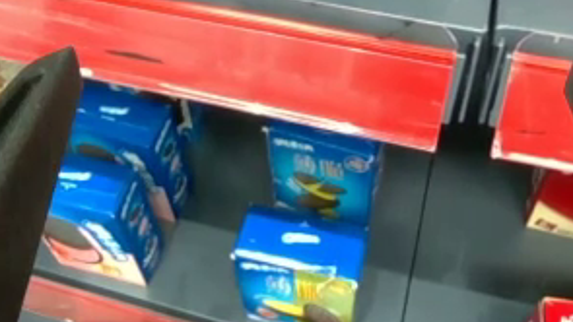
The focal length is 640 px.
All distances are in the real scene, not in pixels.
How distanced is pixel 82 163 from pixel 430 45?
1.196ft

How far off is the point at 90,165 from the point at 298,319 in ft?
0.707

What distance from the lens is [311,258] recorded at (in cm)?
48.4

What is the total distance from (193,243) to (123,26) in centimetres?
37.7

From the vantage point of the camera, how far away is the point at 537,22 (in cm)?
22.7

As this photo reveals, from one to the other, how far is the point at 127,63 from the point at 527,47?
0.531 feet

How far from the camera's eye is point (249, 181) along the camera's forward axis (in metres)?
0.644

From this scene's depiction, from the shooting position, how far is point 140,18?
0.255 metres

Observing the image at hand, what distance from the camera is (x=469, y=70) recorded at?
235mm

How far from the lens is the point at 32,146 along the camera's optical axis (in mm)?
97

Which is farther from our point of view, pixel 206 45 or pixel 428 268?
pixel 428 268

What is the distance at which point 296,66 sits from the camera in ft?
0.816

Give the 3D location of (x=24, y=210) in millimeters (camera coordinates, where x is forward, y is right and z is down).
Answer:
(96, -39, 7)

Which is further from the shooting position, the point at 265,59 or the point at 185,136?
the point at 185,136

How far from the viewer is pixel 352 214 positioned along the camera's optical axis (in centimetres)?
58.6

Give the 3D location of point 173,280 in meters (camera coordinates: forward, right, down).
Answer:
(0.594, -0.103, 0.107)

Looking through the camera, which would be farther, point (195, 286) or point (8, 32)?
point (195, 286)
